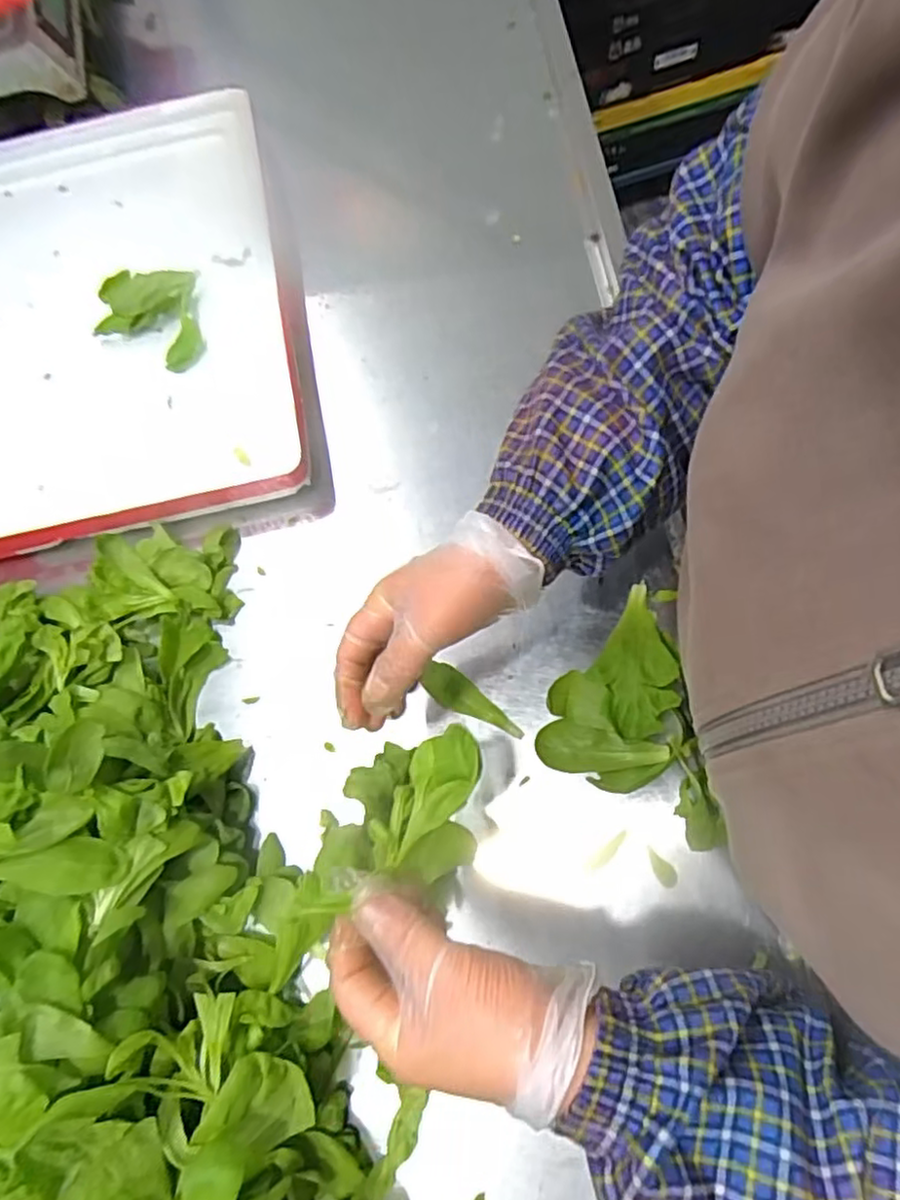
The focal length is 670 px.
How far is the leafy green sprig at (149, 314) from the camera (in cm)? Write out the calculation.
Edges: (94, 327), (201, 327)
Actual size: about 8.6 cm
Size in the image = 201 - 94 = 107 px
Depth = focal length * actual size / size in the image = 670 * 8.6 / 107 = 53.9 cm
